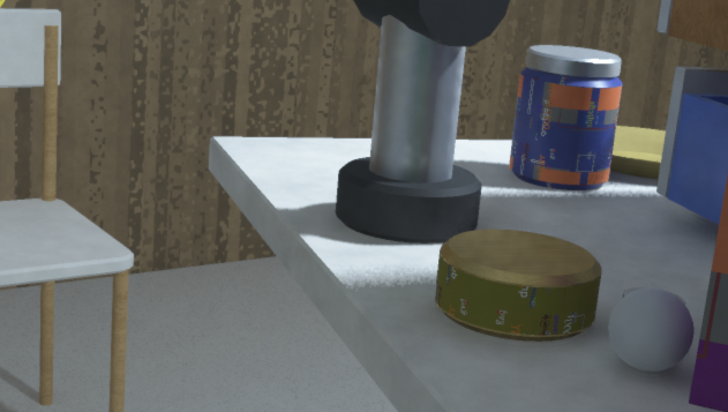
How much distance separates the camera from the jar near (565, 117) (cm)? ~87.7 cm
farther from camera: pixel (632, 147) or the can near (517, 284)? pixel (632, 147)
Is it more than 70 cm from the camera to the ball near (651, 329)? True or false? false
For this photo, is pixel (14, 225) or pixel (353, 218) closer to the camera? pixel (353, 218)
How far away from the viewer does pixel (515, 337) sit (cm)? ~58.4 cm
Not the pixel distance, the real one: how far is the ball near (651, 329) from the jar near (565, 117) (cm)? ~35.9 cm
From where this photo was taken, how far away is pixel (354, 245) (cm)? ~71.6 cm
